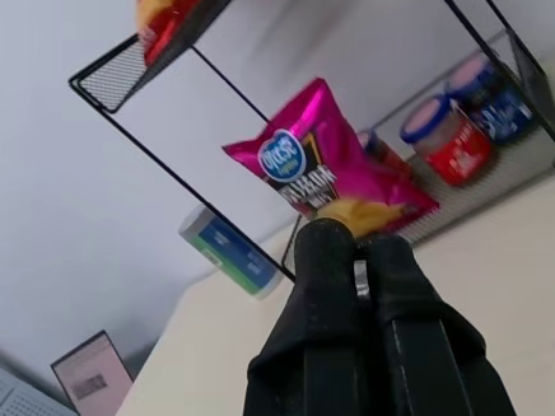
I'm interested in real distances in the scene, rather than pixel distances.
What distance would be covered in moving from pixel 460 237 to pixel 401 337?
1.377 ft

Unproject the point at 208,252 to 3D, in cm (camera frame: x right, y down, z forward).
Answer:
(-9.5, 6.2, 69.6)

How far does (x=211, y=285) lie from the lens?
945mm

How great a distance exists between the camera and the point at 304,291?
0.076 meters

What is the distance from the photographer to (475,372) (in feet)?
0.218

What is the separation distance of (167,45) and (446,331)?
431mm

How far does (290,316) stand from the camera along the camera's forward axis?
0.072 meters

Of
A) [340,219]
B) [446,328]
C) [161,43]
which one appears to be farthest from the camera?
[340,219]

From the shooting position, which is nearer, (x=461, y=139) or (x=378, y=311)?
(x=378, y=311)

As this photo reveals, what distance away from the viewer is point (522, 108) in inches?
18.56

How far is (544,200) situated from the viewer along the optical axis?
0.401 metres

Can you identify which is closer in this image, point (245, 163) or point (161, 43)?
point (161, 43)

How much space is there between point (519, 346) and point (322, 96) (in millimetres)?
281

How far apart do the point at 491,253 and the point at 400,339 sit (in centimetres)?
37.7

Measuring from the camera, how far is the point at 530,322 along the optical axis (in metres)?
0.326

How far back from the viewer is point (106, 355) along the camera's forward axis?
117.9cm

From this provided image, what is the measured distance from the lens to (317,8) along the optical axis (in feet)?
2.047

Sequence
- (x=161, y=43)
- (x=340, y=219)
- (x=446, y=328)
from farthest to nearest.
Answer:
(x=340, y=219) → (x=161, y=43) → (x=446, y=328)

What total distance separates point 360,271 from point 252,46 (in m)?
0.637

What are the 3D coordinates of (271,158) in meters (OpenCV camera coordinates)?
(-0.005, -0.050, 0.519)

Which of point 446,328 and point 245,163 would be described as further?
point 245,163

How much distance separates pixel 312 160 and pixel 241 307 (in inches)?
13.47

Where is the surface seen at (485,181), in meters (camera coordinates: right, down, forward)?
(0.205, -0.026, 0.487)
